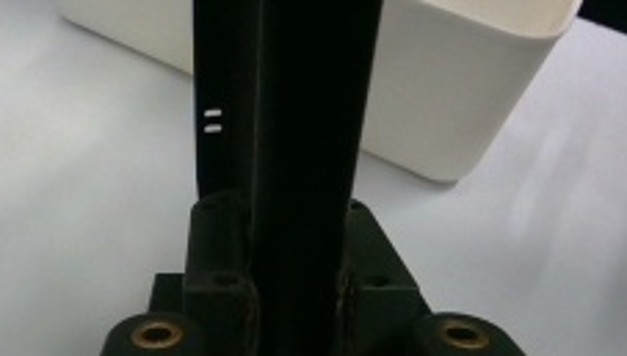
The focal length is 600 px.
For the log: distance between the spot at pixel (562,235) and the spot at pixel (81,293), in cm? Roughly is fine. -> Around 23 centimeters, point to point.
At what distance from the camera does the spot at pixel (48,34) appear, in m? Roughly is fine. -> That's 0.35 meters.
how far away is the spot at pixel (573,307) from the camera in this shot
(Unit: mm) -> Depth: 285 millimeters.
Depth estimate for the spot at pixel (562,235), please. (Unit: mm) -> 315 millimeters, roughly.
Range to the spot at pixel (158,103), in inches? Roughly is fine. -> Approximately 13 inches.
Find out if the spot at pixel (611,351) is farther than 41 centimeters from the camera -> Nope
